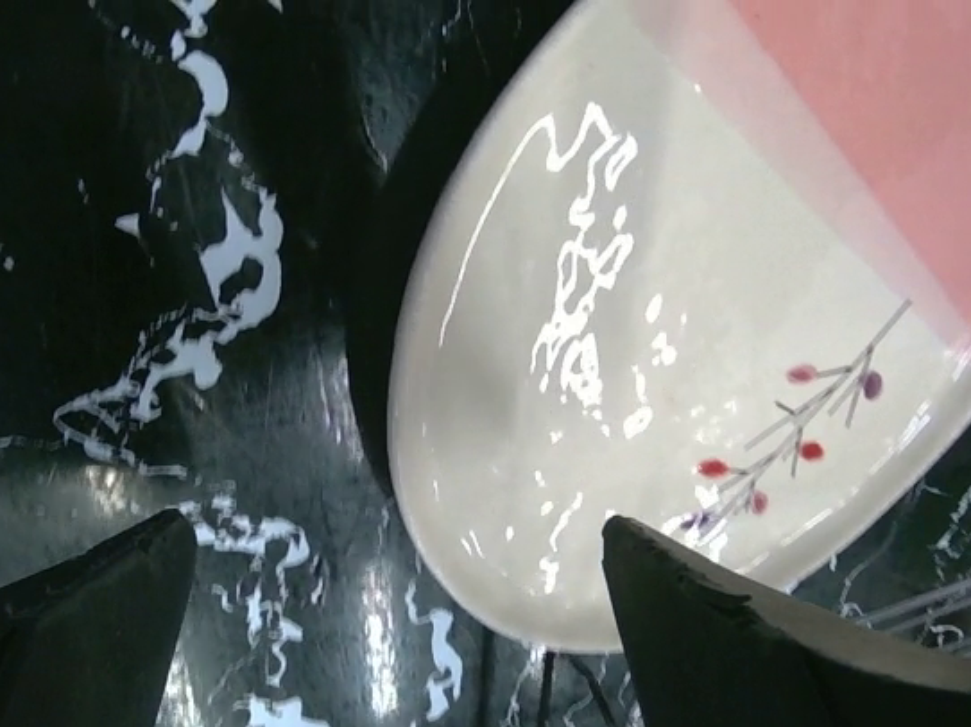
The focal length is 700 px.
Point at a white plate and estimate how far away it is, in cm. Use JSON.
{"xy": [642, 335], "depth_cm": 17.4}
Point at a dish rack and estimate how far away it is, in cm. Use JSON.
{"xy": [939, 618], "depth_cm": 34.1}
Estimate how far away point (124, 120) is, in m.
0.119
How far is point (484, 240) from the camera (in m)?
0.141
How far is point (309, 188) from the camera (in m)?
0.136
